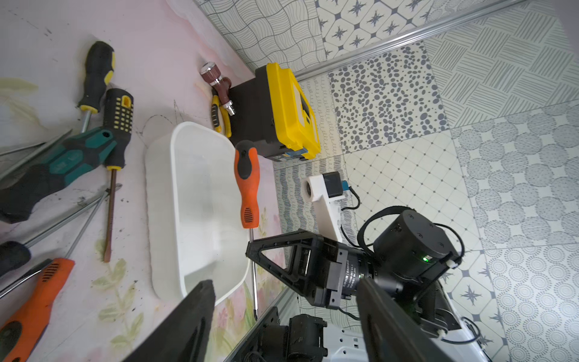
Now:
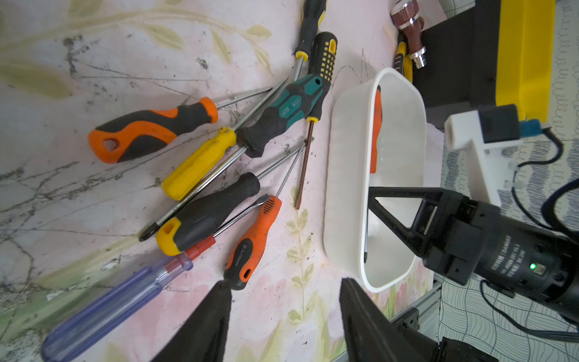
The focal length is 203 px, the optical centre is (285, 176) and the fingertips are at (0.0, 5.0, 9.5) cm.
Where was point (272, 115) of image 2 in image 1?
[39, 172]
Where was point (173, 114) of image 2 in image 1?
out of view
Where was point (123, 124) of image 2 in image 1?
out of view
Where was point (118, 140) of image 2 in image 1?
out of view
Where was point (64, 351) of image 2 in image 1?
out of view
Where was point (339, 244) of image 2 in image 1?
[166, 281]
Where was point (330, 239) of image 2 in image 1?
[158, 280]
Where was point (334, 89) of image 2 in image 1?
[145, 136]
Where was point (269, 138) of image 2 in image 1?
[39, 197]
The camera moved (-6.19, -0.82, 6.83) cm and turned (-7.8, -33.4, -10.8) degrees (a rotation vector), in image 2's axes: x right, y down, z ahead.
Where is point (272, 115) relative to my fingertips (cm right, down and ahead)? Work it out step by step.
Same point in image 1: (39, 172)
Lens distortion: small
Without the rotation = (39, 172) rotated by (7.8, 33.4, 10.8) degrees = (225, 127)
Parallax in x = 225 - 272 = -47 px
Pixels from centre = 225 - 285 = -60 px
Depth = (focal length * move right - pixels from centre * move ahead) / parallax = (203 * (-6.19) - (-60) * 6.83) / (-47) = (-1256.57 - (-409.8)) / (-47) = -846.77 / (-47) = 18.0 cm
Right of the camera ~ -1.2 cm
Down from the camera ~ -5.1 cm
Offset = (right, down, depth) - fingertips = (-1.2, -5.1, 18.0) - (0.0, 5.0, 9.5) = (-1.2, -10.1, 8.5) cm
Between the fingers? no
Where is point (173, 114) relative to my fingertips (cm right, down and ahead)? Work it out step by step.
Same point in image 1: out of view, so can't triangulate
Estimated depth ~ 14.0 cm
Right of the camera ~ -7.7 cm
Down from the camera ~ -4.0 cm
Offset = (right, down, depth) - fingertips = (-7.7, -4.0, 14.0) - (0.0, 5.0, 9.5) = (-7.7, -9.0, 4.5) cm
Between the fingers? no
